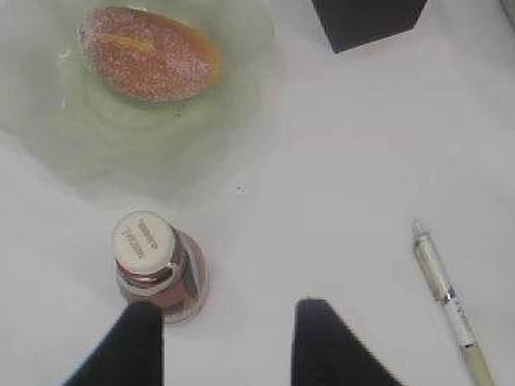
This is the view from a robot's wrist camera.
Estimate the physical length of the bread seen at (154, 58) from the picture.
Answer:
around 11.0 cm
